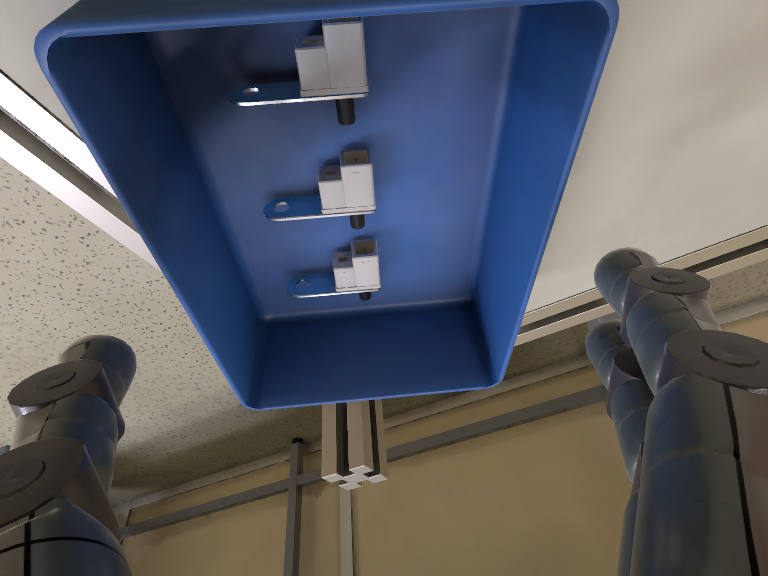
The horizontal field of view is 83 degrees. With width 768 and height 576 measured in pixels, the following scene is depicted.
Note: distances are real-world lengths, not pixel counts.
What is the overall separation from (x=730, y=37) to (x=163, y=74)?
0.622 feet

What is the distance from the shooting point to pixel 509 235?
165mm

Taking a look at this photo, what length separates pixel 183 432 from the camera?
5.750 ft

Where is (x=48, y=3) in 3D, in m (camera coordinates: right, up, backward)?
(-0.097, 0.082, -0.125)

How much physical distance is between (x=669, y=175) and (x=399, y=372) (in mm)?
149

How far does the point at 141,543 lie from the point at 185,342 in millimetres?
1420

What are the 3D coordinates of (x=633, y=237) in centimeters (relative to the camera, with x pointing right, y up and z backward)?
(12.4, 2.5, -21.5)

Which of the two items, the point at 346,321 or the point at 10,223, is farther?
the point at 10,223

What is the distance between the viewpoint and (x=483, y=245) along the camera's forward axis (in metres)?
0.203

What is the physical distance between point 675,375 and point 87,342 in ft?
0.445

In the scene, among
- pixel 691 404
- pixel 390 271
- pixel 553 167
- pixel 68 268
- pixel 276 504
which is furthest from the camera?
pixel 276 504

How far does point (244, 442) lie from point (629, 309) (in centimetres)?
200.0

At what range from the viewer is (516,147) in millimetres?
150

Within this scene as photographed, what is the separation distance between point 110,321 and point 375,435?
1211mm

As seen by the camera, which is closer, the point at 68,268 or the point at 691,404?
the point at 691,404

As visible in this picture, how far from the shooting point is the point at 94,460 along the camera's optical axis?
3.24 inches

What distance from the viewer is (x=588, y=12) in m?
0.098

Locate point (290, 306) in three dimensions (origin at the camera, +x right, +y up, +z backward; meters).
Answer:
(-0.049, -0.010, -0.228)

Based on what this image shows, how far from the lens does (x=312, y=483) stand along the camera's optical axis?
5.720ft

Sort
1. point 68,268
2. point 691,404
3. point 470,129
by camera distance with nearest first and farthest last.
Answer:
1. point 691,404
2. point 470,129
3. point 68,268

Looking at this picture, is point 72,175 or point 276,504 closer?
point 72,175

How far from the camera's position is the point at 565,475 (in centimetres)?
138.9

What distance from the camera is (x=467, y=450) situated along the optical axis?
1585 millimetres
